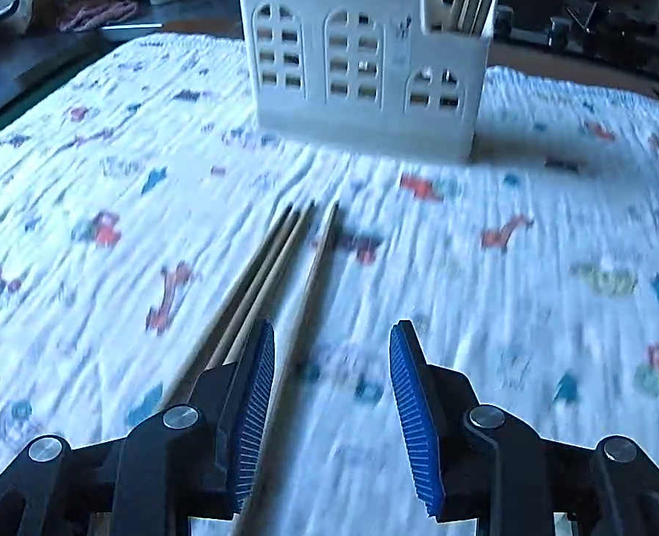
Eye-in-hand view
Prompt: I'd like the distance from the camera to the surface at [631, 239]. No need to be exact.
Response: In camera coordinates, the surface at [631, 239] has a depth of 0.28 meters.

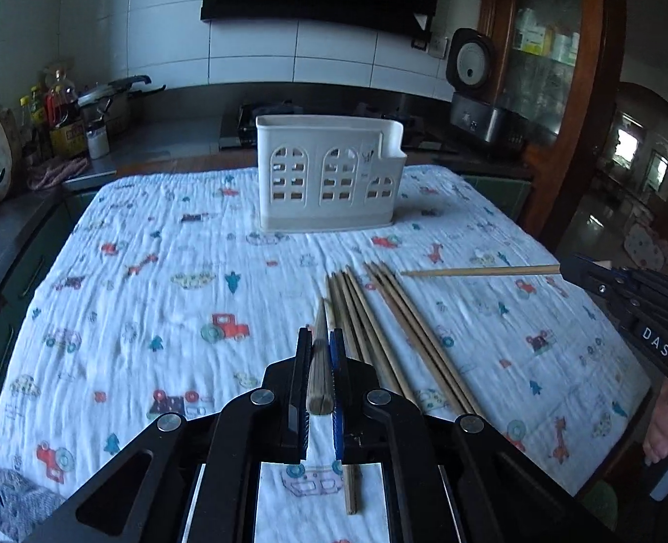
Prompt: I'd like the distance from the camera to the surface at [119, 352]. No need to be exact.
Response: In camera coordinates, the surface at [119, 352] has a depth of 0.22 meters.

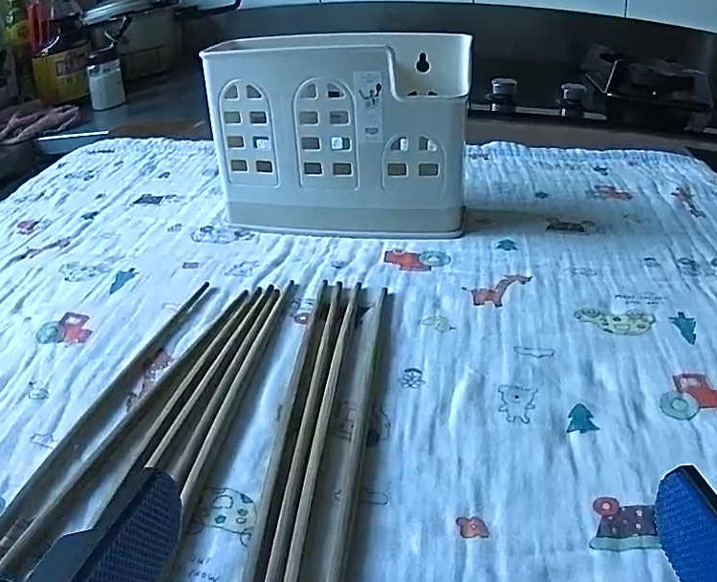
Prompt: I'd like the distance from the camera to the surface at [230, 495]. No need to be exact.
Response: In camera coordinates, the surface at [230, 495] has a depth of 0.24 meters.

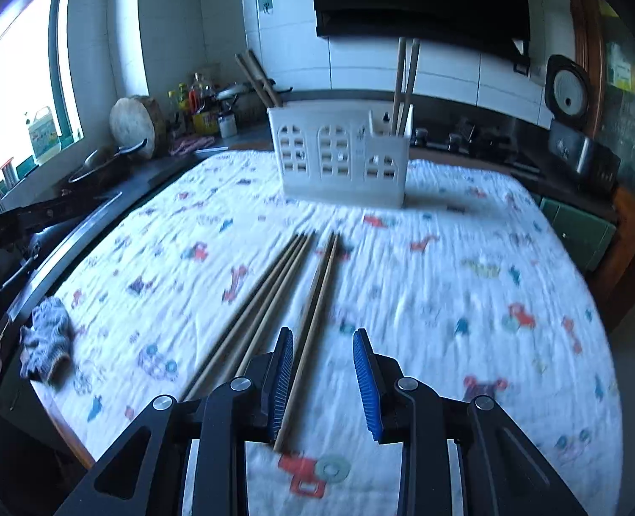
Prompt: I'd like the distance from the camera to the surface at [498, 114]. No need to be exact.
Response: In camera coordinates, the surface at [498, 114] has a depth of 0.80 meters.

